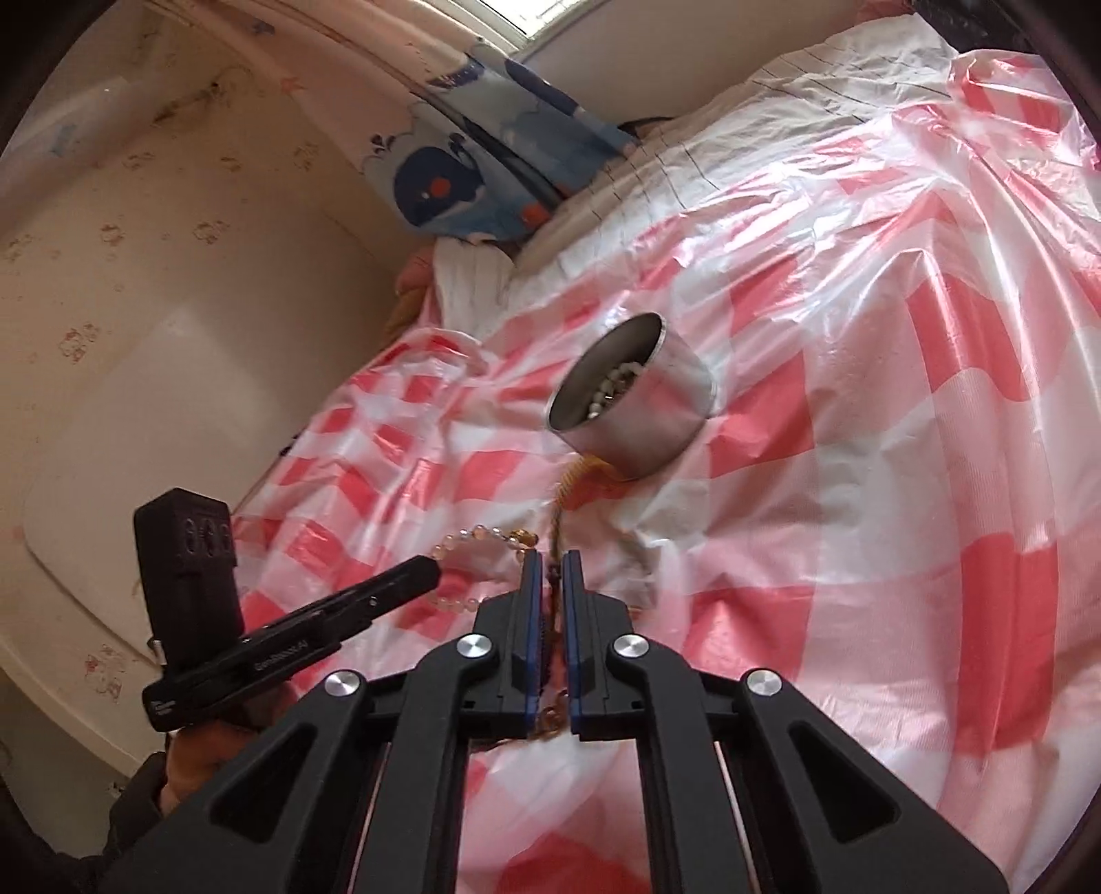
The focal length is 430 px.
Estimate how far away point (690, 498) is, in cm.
18.8
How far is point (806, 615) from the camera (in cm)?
11.9
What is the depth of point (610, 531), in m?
0.216
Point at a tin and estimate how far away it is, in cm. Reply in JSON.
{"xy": [654, 413], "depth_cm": 21.8}
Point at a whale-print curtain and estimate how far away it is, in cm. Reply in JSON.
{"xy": [455, 186], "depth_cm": 86.5}
